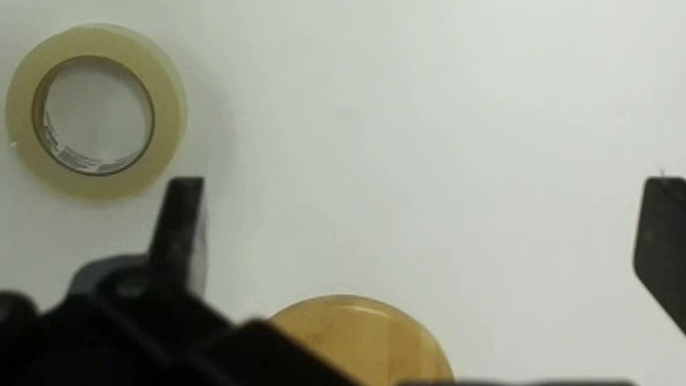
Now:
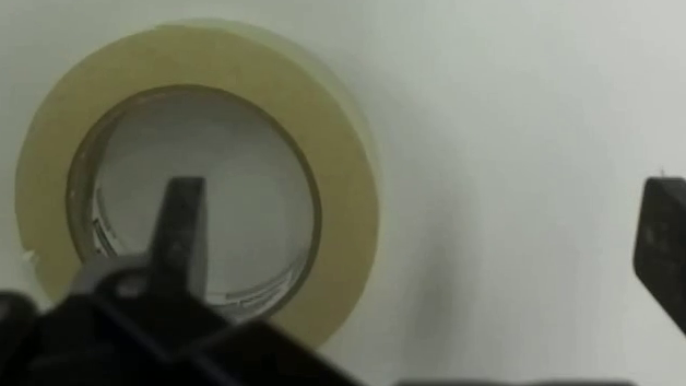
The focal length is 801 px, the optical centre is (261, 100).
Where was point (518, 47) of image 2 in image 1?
[239, 29]
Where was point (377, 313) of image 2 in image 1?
[189, 161]
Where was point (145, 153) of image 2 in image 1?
[69, 90]
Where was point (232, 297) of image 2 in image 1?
[117, 159]
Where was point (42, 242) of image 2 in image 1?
[21, 136]
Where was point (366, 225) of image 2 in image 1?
[173, 114]
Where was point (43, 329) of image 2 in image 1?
on the gripper
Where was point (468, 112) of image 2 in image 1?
[220, 60]
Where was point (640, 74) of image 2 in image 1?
[293, 39]
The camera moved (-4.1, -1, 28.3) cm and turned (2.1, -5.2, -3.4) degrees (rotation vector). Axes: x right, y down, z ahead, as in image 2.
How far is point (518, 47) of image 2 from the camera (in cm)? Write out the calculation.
In image 1: (239, 29)
Lens distortion: small
With the camera's turn undone = (239, 29) rotated by (-2.1, 5.2, 3.4) degrees = (315, 59)
Shift in x = 315 - 518 = -203 px
Pixels from centre = 315 - 261 = 54 px
Depth = (focal length * move right - pixels from centre * move ahead) / shift = (801 * (-4.1) - 54 * 28.3) / (-203) = (-3284.1 - 1528.2) / (-203) = -4812.3 / (-203) = 23.7 cm
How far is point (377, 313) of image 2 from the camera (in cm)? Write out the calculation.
In image 1: (189, 161)
Lens distortion: small
With the camera's turn undone = (189, 161) rotated by (-2.1, 5.2, 3.4) degrees = (257, 188)
Shift in y = 188 - 313 = -125 px
Pixels from centre = 188 - 100 = 88 px
Depth = (focal length * move down - pixels from centre * move ahead) / shift = (801 * (-1) - 88 * 28.3) / (-125) = (-801 - 2490.4) / (-125) = -3291.4 / (-125) = 26.3 cm
